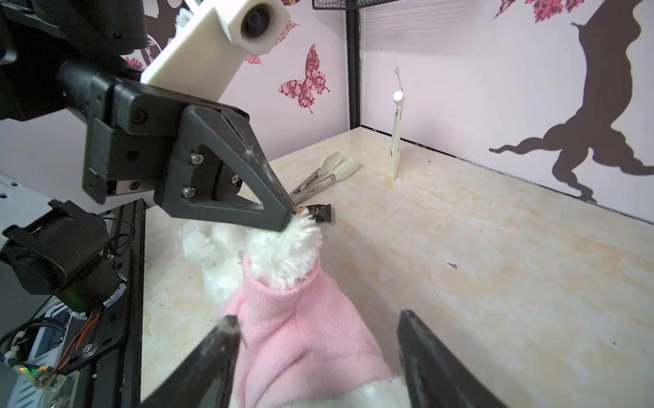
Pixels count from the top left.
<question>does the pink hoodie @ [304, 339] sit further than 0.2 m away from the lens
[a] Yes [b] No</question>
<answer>[b] No</answer>
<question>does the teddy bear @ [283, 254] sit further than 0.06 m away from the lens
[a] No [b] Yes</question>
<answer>[b] Yes</answer>
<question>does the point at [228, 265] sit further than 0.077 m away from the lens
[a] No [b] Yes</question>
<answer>[b] Yes</answer>
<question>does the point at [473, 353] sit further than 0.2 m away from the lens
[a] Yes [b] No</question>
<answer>[a] Yes</answer>
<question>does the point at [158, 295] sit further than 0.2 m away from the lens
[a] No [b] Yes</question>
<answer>[b] Yes</answer>
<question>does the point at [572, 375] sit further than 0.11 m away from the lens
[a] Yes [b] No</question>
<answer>[a] Yes</answer>
